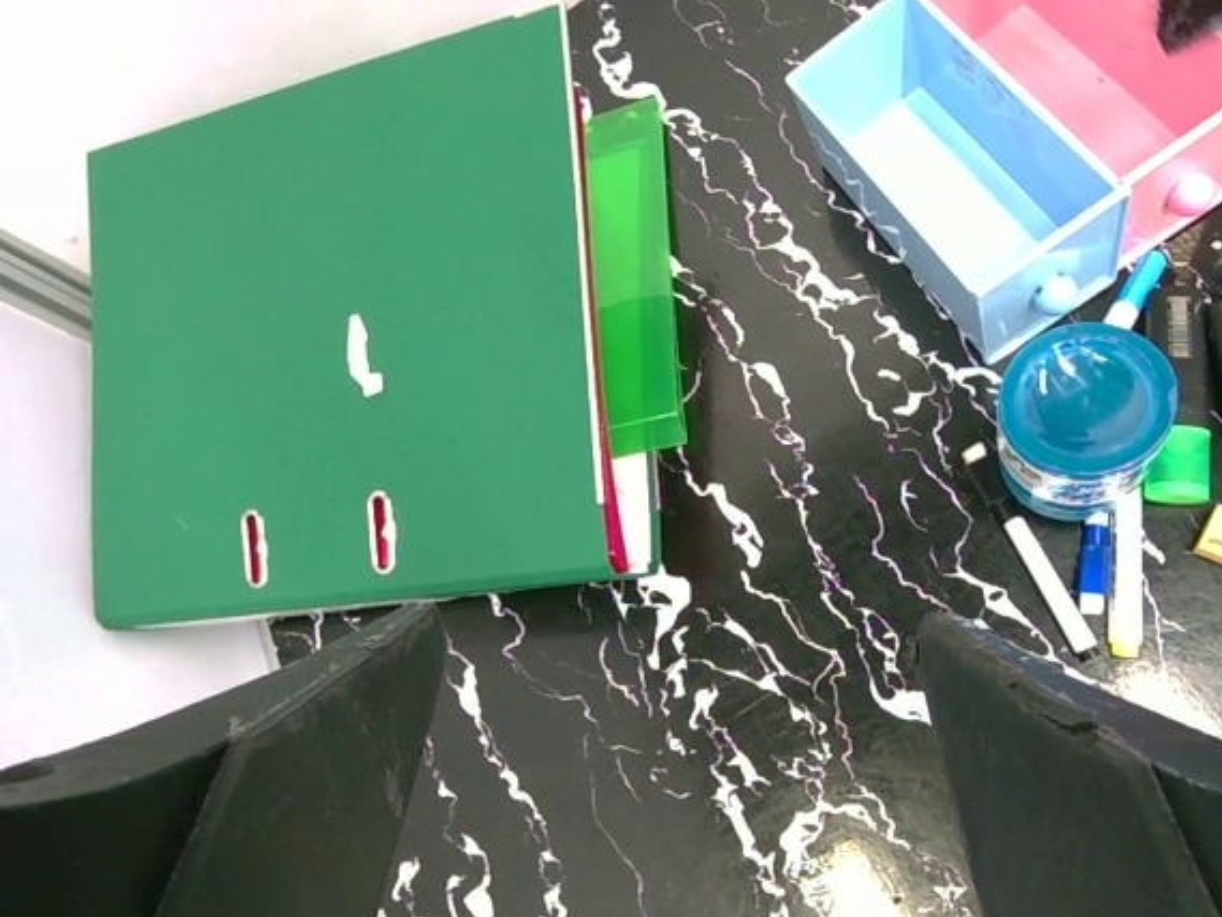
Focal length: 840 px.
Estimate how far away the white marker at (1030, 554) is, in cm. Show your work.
Actual size: about 11.2 cm
Edges: (970, 447), (1089, 656)
Apparent size = sqrt((1089 - 970)^2 + (656 - 447)^2) = 241 px
Distance = focal length * actual size / apparent size = 840 * 11.2 / 241 = 39.0 cm
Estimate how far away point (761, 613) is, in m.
0.427
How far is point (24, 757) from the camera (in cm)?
39.0
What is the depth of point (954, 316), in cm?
42.3
